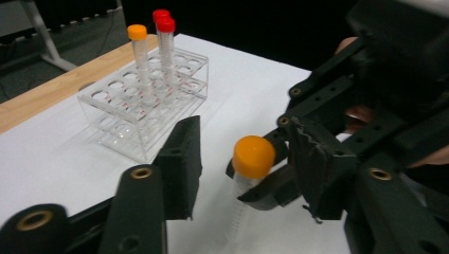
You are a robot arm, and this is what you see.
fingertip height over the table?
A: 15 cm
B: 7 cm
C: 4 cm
A: 15 cm
